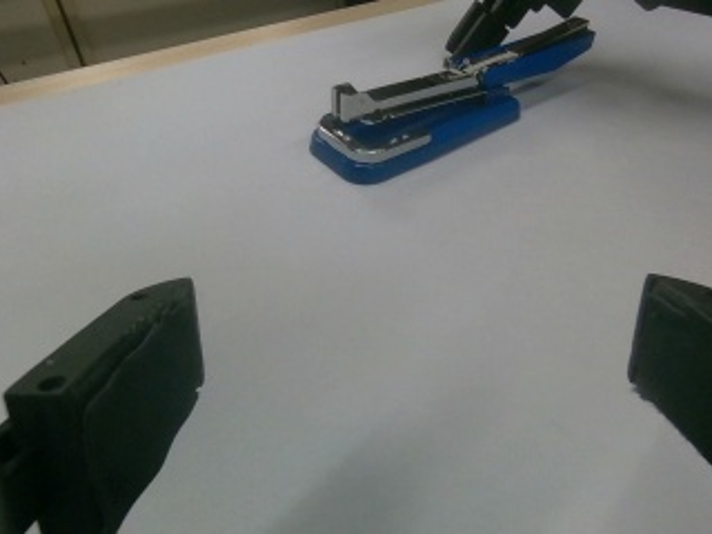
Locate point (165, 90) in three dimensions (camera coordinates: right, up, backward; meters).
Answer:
(-0.133, 0.124, -0.340)

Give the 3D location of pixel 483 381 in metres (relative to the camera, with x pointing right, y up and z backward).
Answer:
(0.045, -0.040, -0.169)

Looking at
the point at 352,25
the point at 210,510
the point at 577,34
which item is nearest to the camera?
the point at 210,510

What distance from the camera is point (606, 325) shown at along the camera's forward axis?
0.19m

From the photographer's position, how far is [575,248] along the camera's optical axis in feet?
0.72

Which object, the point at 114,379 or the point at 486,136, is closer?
the point at 114,379

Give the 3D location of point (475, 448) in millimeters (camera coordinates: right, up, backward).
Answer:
(38, -57, -151)

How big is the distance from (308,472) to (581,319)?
0.394ft

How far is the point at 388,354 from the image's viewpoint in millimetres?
177

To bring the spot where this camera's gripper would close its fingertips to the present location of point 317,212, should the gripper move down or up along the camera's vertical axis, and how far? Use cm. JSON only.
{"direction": "up", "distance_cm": 3.4}

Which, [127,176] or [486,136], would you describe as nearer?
[127,176]

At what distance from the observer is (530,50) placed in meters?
0.31

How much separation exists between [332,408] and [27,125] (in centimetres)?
27.6

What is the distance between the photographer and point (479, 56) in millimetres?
301

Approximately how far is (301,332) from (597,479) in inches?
4.32

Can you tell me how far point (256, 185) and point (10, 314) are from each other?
122 mm

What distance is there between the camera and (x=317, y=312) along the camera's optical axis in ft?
0.63

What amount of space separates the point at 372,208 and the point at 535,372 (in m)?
0.11

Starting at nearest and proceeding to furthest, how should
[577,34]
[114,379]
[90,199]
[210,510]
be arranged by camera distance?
[114,379]
[210,510]
[90,199]
[577,34]

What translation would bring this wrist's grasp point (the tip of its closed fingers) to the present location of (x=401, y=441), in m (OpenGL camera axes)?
(0.002, -0.048, -0.040)

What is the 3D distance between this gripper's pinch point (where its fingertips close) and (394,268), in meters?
0.10

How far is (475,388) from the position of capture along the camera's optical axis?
167 mm

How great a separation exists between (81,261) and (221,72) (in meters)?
0.21

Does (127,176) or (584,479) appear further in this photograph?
(127,176)

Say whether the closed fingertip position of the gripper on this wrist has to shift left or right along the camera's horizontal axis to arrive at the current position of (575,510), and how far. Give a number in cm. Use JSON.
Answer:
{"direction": "right", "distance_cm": 5.1}

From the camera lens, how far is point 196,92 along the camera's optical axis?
13.25 inches

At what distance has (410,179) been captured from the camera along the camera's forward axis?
0.26 metres
